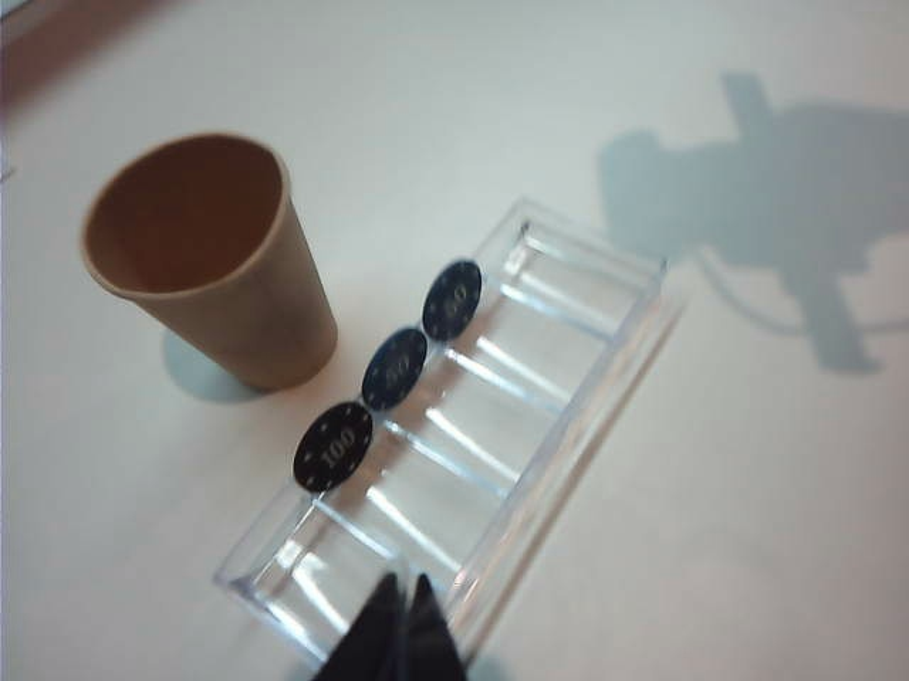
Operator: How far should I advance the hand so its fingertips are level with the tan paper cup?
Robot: 17.9 cm.
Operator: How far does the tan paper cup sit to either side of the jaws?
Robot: Left 10.0 cm.
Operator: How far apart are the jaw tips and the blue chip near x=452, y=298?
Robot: 18.8 cm.
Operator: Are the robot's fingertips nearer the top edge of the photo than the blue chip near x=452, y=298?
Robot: No.
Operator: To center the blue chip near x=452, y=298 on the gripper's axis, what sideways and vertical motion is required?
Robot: Right 0.1 cm, down 3.7 cm.
